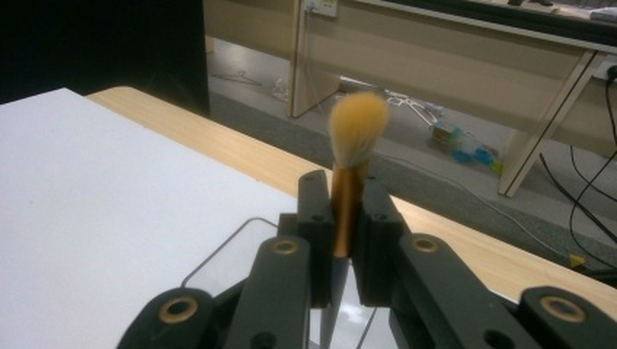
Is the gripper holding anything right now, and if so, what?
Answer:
Yes, it is holding a brush upright between its fingers.
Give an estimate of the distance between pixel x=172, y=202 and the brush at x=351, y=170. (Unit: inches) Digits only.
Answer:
11.6
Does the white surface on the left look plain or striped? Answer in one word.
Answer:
Plain
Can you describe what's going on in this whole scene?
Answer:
A dark gripper with brass-colored rings at its joints holds a brush above a table with a white surface and a light wood edge. Behind it is a gray floor with cables and some clutter under another desk.
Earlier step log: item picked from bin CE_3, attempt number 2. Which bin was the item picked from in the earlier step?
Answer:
The item was picked from bin CE_3.
